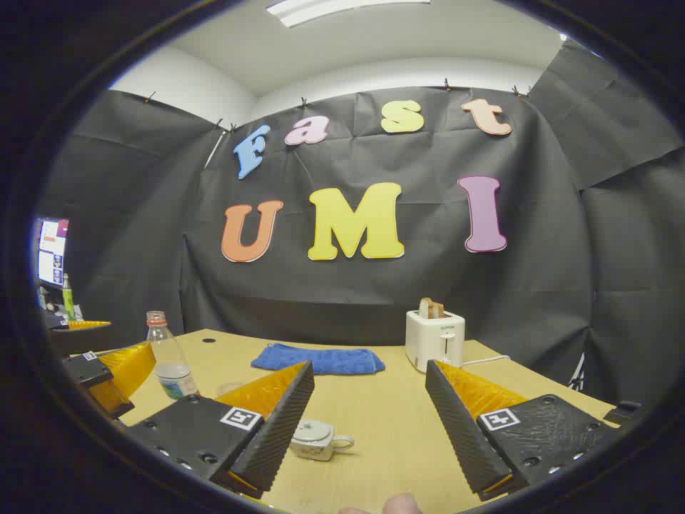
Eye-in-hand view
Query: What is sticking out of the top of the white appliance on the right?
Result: Slices of bread
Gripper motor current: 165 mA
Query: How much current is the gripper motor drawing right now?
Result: 165 mA
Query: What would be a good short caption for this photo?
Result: Gripper over a tabletop breakfast scene
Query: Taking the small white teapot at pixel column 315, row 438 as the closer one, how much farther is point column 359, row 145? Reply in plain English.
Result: 77 cm, approximately.
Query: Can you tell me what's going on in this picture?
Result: A gripper's black and orange jaws reach over a wooden table holding a bottle, a blue cloth, a toaster and a small white pot, with colorful letters hung on a black backdrop.
